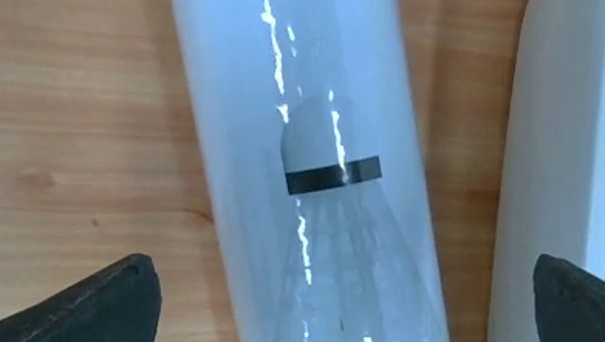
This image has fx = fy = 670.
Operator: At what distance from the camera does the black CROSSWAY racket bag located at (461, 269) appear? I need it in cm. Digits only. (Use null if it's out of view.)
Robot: null
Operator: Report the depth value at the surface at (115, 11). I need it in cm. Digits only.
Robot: 21.8
